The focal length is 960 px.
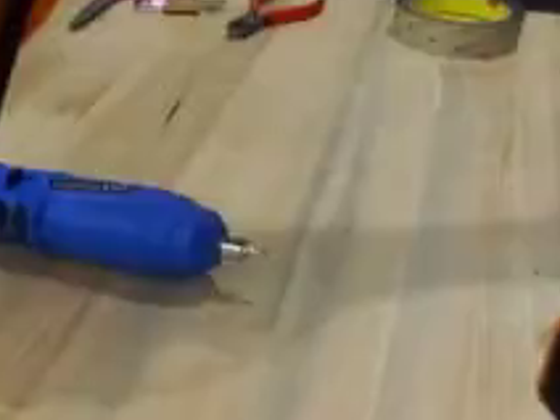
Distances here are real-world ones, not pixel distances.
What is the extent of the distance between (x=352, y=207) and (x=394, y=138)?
109 mm

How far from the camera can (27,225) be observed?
0.493 meters

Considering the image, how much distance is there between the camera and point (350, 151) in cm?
66.4

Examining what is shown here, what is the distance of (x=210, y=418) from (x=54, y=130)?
1.002 feet

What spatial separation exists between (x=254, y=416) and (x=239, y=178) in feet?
0.732

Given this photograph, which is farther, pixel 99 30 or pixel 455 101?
pixel 99 30

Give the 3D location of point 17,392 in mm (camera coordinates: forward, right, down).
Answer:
(415, -117, 81)

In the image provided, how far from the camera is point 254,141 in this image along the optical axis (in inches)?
26.13

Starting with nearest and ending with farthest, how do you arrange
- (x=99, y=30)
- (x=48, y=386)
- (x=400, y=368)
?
(x=48, y=386) < (x=400, y=368) < (x=99, y=30)

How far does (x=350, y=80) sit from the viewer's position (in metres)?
0.772

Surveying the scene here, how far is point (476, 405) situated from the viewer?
1.466 feet

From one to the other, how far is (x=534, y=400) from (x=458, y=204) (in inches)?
7.04

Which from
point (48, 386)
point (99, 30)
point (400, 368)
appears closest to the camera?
point (48, 386)

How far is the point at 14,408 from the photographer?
0.405 metres

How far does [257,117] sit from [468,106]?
15.8 centimetres

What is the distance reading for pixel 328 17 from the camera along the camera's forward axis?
35.52 inches

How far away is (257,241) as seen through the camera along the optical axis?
548 mm

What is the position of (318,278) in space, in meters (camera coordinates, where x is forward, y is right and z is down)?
(0.524, 0.019, 0.037)

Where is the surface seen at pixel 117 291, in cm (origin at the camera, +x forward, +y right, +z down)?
(49.3, -8.4, 4.2)

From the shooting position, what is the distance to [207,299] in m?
0.495

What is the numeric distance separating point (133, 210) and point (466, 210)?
22.1 cm

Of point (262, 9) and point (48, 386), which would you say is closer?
point (48, 386)
